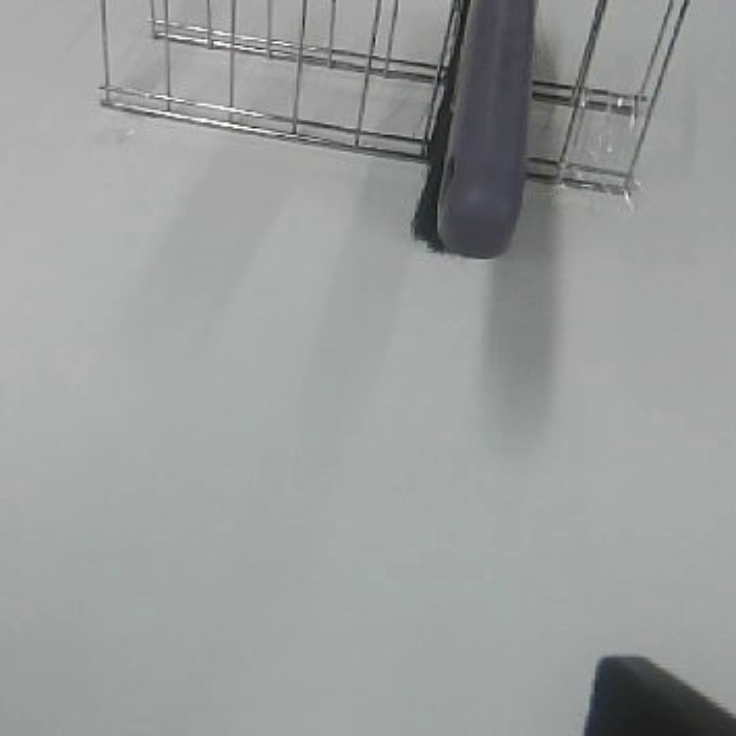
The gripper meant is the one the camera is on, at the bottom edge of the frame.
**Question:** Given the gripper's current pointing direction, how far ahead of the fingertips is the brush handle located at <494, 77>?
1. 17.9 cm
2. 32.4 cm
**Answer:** 2

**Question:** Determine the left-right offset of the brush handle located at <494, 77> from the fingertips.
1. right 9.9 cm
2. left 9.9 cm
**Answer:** 1

